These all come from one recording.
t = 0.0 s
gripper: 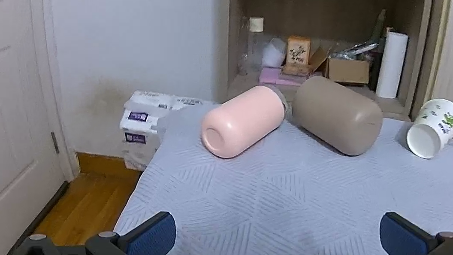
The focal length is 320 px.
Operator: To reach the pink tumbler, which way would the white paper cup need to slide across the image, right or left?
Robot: left
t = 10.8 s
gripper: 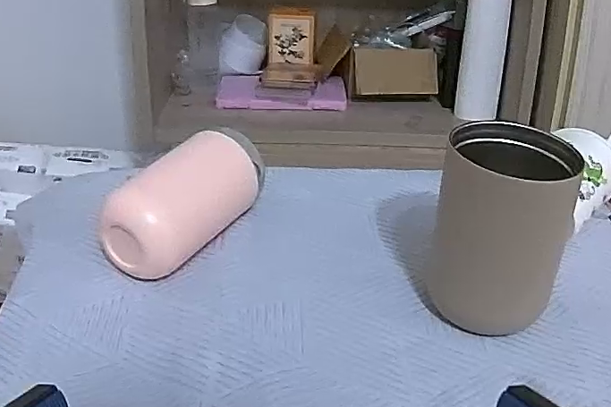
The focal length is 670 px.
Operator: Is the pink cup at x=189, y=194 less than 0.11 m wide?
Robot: Yes
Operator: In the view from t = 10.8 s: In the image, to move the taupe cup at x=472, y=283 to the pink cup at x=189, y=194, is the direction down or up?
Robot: up
